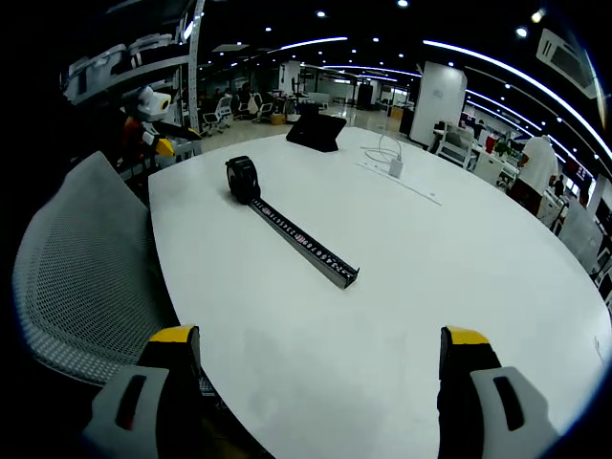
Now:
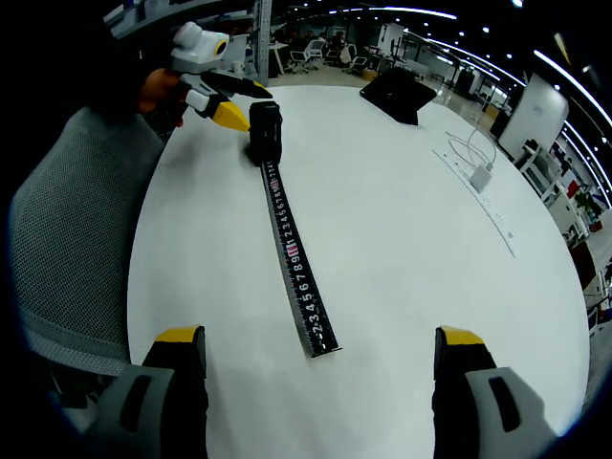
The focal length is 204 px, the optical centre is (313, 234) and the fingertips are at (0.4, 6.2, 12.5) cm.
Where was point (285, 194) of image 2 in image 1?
[277, 213]
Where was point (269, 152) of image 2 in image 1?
[250, 194]
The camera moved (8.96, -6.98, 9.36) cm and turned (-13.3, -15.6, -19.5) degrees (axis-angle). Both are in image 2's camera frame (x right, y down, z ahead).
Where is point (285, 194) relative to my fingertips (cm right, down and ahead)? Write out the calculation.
Same point in image 1: (277, 213)
Lens distortion: small
With the camera's turn undone = (277, 213) rotated by (13.3, 15.6, 19.5) degrees = (350, 162)
Shift in x = 350 − 285 = 65 px
Pixels from centre = 350 − 313 = 37 px
Depth = (focal length × move right − pixels from centre × move ahead) / shift = (204 × 8.96 − 37 × 9.36) / 65 = (1827.84 − 346.32) / 65 = 1481.52 / 65 = 22.8 cm
Right of the camera = (x − centre x) × depth / focal length = (285 − 313) × 22.8 / 204 = -3.1 cm
Down from the camera = (y − centre y) × depth / focal length = (194 − 234) × 22.8 / 204 = -4.5 cm
From the fingertips = (right, down, depth) − fingertips = (-3.1, -4.5, 22.8) − (0.4, 6.2, 12.5) = (-3.5, -10.7, 10.3) cm
Between the fingers? no
